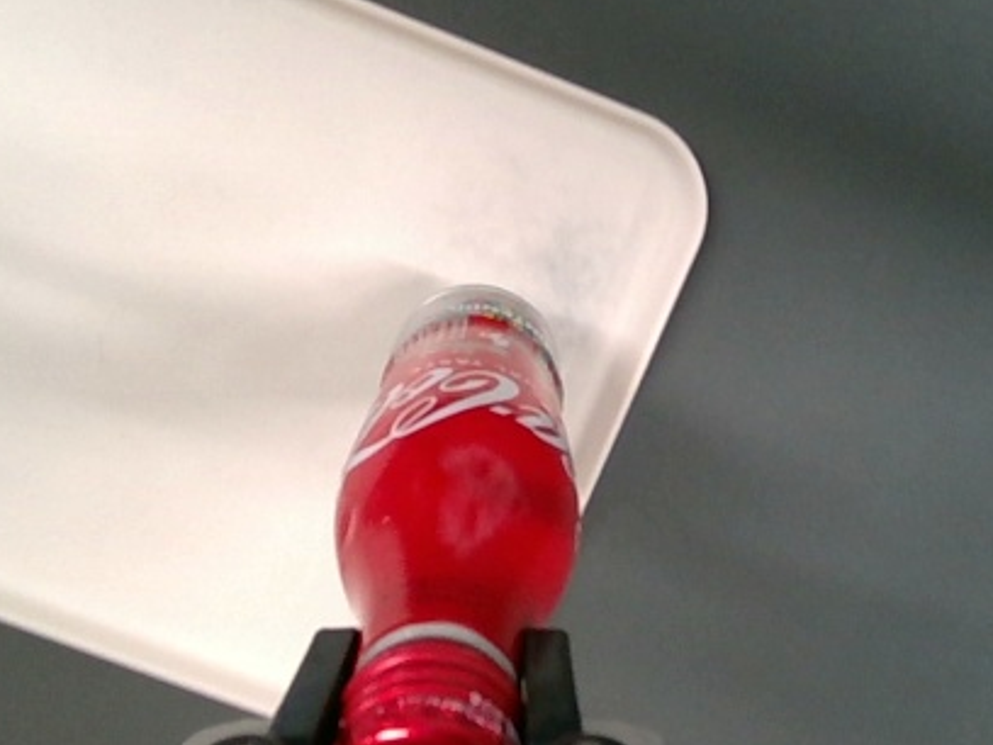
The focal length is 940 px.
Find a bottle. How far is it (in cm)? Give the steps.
Position in the image: (456, 524)
Edge pixels: (345, 581), (564, 585)
Span in the image = √((564 - 345)² + (585 - 581)²) = 219 px
Real span ≈ 3.9 cm
Distance = focal length × real span / span in the image = 940 × 3.9 / 219 = 16.7 cm
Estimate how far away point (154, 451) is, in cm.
35.9
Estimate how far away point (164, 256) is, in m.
0.344
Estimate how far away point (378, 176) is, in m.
0.337
